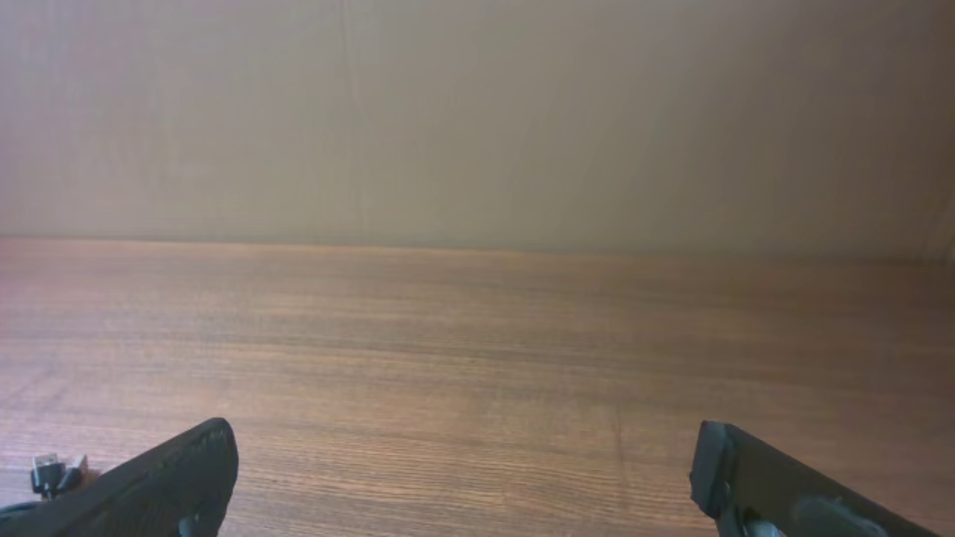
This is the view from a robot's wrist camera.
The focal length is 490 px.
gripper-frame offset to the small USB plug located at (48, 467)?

279 millimeters to the left, 179 millimeters down, 158 millimeters forward

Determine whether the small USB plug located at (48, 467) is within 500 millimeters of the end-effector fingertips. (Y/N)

Y

